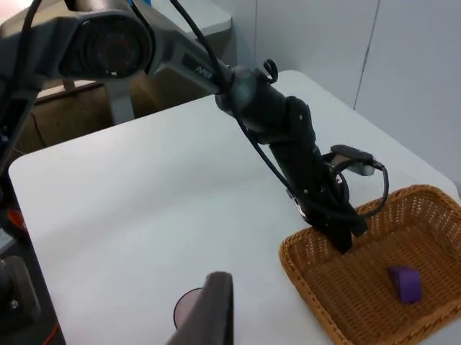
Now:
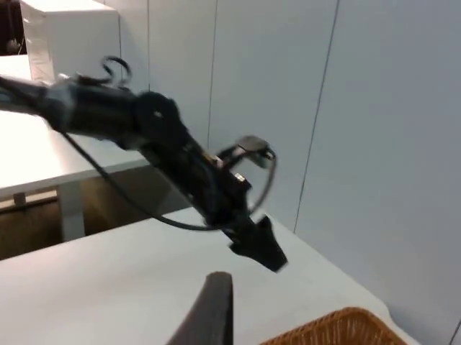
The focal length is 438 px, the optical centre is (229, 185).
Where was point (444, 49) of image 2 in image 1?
out of view
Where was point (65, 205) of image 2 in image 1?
[112, 89]
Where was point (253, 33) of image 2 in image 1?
out of view
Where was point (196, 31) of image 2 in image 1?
out of view
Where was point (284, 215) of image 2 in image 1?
[344, 89]
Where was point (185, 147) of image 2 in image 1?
moved
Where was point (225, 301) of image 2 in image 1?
on the gripper
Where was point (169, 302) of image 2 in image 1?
[223, 184]
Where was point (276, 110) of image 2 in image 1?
out of view
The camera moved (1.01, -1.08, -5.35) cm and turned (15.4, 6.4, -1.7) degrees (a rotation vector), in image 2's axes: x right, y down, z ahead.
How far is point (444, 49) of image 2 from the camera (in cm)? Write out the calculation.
Match in image 1: out of view, so can't triangulate
Depth by eye ≈ 67.7 cm
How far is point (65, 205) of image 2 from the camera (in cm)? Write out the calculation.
Match in image 1: (112, 89)
Lens distortion: small
With the camera's turn undone = (112, 89) rotated by (-15.4, -6.4, 1.7) degrees = (62, 203)
Parallax in x = 62 - 65 = -3 px, too small to triangulate
Depth by eye ≈ 124.4 cm
